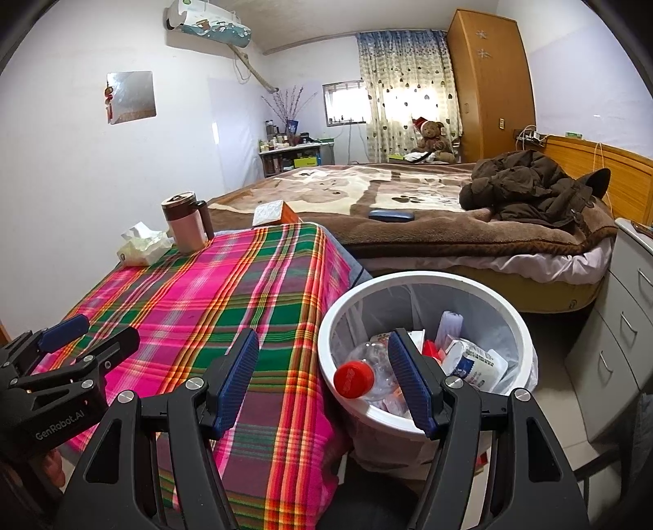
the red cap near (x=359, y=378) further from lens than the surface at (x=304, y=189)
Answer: no
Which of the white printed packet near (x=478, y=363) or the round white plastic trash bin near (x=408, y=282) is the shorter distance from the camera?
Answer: the white printed packet
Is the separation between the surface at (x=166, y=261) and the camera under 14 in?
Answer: no
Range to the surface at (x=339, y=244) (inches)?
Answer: 24.6 in
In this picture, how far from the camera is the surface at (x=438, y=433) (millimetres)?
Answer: 61 mm
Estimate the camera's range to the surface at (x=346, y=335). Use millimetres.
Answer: 304 mm
